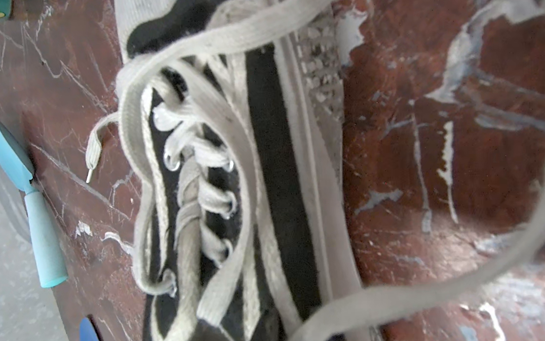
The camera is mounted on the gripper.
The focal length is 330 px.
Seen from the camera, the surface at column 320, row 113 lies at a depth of 0.104 m.
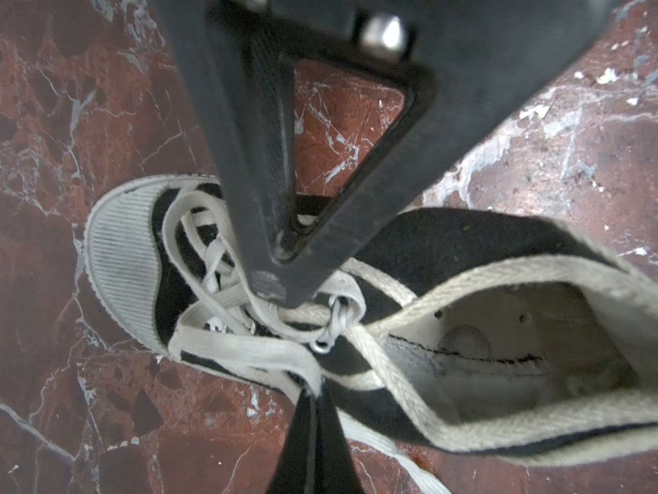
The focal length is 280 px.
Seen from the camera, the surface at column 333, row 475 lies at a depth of 0.061 m.
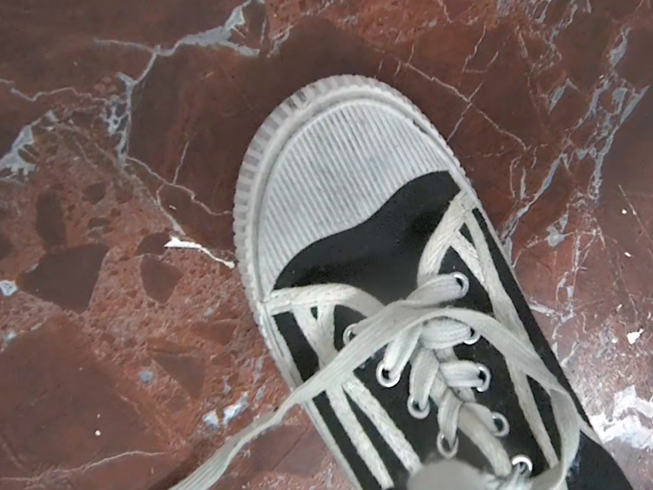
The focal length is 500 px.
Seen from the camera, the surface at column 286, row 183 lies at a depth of 0.174 m.
